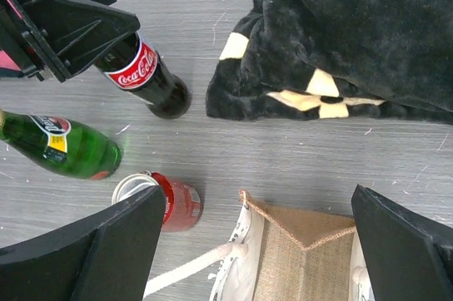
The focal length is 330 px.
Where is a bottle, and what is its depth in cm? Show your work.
Pixel: (67, 147)
Endpoints: (50, 171), (65, 119)
Span in the image = √((65 − 50)² + (171 − 119)²) = 54 px
Actual span ≈ 6.2 cm
Depth = focal length × actual span / span in the image = 330 × 6.2 / 54 = 37.9 cm
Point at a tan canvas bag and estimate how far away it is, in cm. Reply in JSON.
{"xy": [291, 288], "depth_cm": 39.4}
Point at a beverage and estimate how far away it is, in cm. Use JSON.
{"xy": [184, 203], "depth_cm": 36.2}
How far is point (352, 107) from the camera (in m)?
0.414
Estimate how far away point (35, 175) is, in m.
0.473
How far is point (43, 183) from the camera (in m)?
0.469
